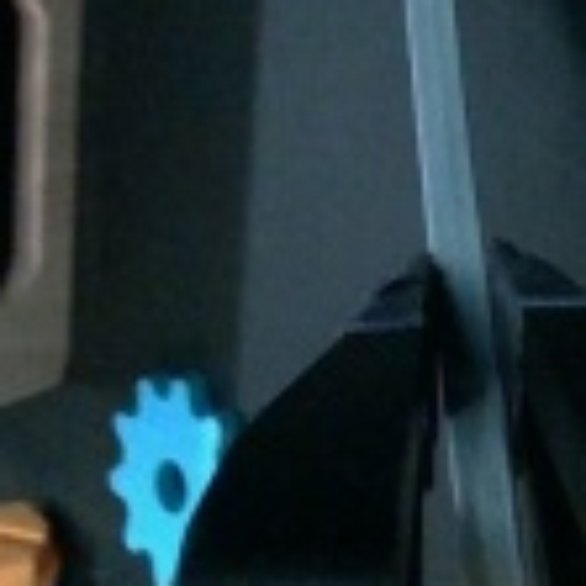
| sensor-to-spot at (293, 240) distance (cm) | 23.7 |
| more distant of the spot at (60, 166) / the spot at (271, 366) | spot at (60, 166) |
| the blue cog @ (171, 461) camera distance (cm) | 26.4 |
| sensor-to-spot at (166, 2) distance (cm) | 25.6 |
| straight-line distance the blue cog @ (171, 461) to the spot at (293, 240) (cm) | 6.7 |
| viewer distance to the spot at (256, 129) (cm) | 24.1 |
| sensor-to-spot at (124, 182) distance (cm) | 27.5 |
